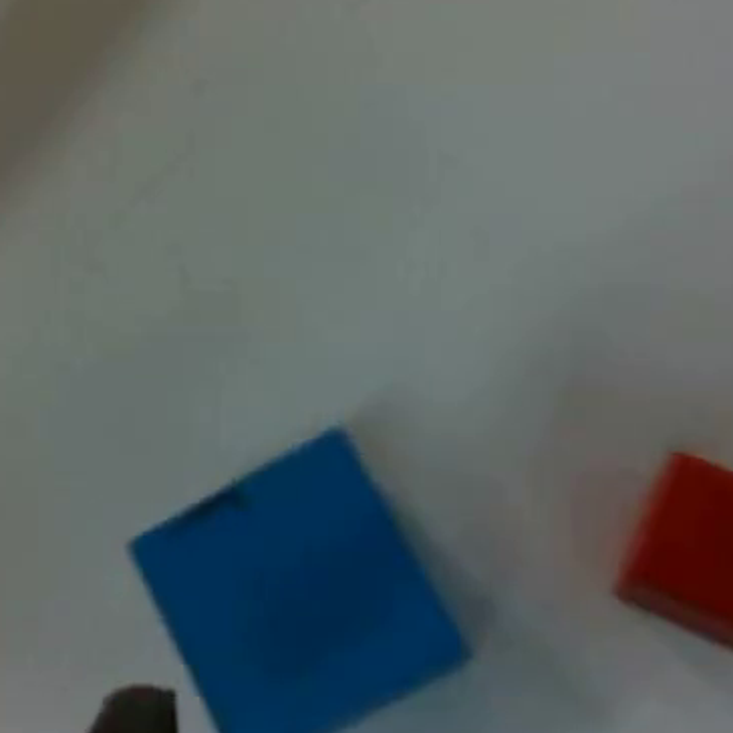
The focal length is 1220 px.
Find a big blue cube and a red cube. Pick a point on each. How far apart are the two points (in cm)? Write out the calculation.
Big blue cube: pixel (297, 595), depth ≈ 23.8 cm
Red cube: pixel (717, 546), depth ≈ 23.7 cm
Offset across the image ≈ 8.1 cm
Depth offset = 23.8 - 23.7 = 0.1 cm
Straight-line distance = √(offset across the image² + depth offset²) = √(8.1² + 0.1²) = 8.1 cm
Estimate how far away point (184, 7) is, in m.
0.330
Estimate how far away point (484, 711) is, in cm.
27.1
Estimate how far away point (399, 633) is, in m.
0.234
